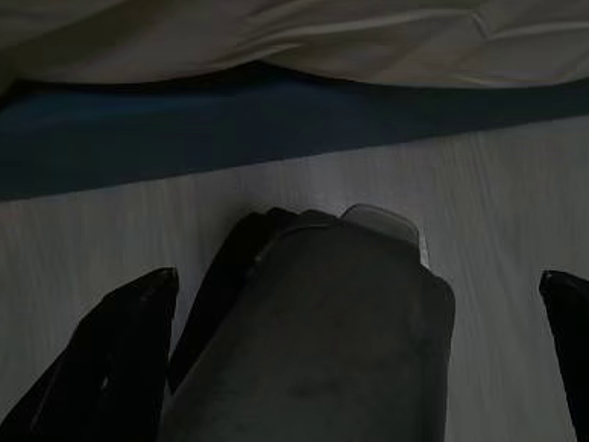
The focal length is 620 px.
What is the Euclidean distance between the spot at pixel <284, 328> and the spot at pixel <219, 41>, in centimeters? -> 14.0 centimeters.
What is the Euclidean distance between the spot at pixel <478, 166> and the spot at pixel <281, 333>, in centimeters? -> 45.8 centimeters.
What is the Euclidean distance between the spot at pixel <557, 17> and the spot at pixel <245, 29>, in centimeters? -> 12.7 centimeters.
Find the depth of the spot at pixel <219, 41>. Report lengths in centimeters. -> 24.5 centimeters.
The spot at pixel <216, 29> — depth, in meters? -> 0.234 meters.
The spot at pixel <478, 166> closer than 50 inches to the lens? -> Yep.
